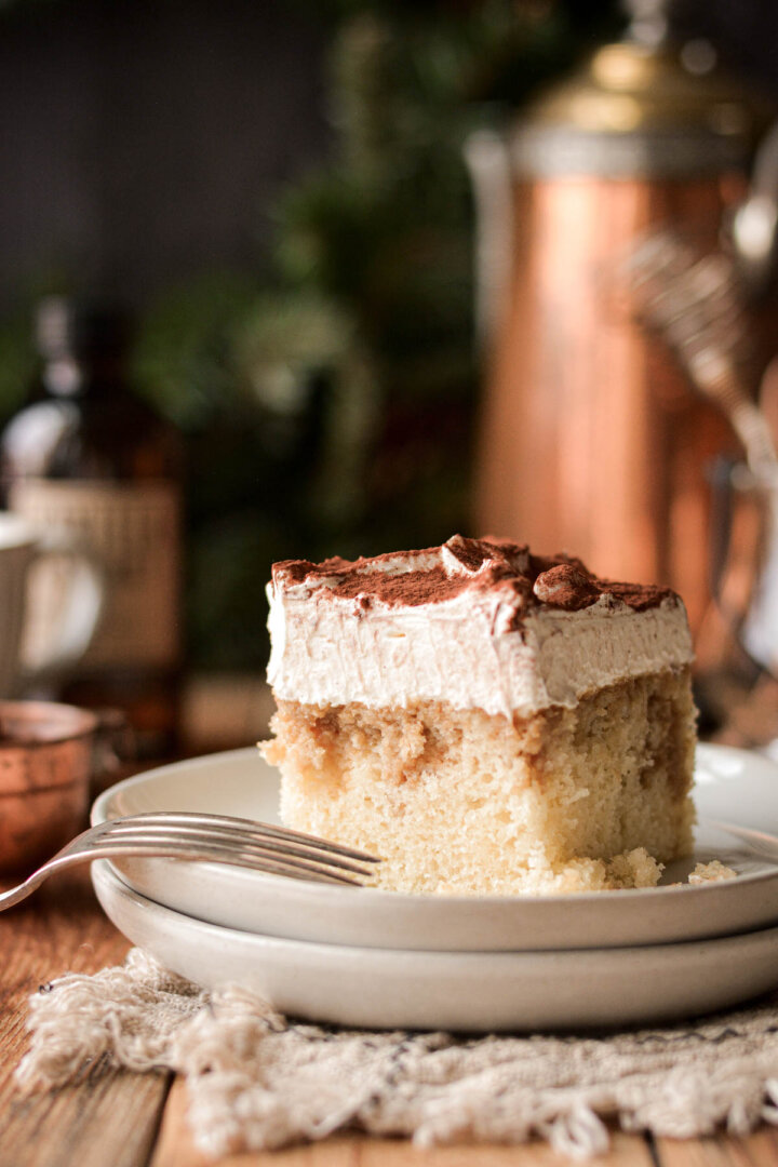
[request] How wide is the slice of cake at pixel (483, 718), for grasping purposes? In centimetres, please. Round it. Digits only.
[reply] 7
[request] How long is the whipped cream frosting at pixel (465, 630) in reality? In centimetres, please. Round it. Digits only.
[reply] 8
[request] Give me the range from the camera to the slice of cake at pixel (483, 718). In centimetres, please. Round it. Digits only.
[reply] 40
